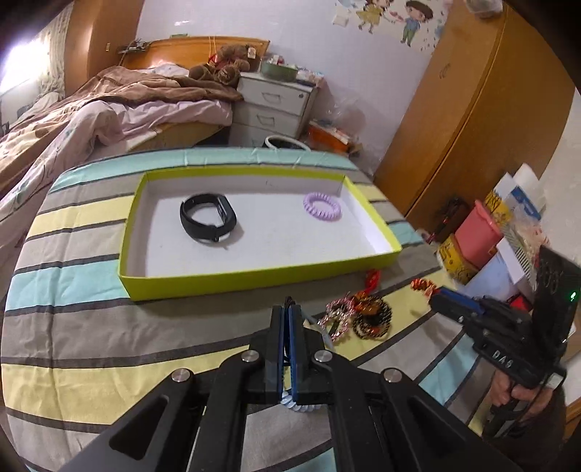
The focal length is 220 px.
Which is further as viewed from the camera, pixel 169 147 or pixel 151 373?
pixel 169 147

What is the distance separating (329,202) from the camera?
309 millimetres

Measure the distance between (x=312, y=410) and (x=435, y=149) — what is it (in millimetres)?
1024

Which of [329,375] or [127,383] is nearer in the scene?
[329,375]

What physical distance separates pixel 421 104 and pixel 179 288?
1485 millimetres

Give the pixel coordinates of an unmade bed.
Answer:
(108,105)

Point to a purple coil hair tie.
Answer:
(321, 206)

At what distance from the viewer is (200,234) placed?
0.20 m

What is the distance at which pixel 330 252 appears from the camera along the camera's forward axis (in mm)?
248

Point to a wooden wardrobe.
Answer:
(472, 109)

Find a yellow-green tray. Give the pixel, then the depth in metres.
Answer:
(254, 277), 0.175 metres

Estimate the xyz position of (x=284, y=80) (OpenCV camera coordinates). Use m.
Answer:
(-0.021, -0.908, 0.904)

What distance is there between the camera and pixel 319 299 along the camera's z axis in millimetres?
205

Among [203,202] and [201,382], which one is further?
[203,202]

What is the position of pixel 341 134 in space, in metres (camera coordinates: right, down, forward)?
(0.357, -0.805, 1.319)

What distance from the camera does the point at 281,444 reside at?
0.374ft

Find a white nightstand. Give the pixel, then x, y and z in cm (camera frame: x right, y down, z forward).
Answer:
(274, 105), at (-7.2, -78.9, 99.4)

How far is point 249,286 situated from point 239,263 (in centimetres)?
3.1

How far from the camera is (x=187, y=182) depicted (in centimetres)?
24.2

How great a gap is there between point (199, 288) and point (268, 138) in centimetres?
106.0

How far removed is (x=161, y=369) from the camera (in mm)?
126

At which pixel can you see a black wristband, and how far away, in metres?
(207, 217), 0.232 metres

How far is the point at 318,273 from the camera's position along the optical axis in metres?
0.20
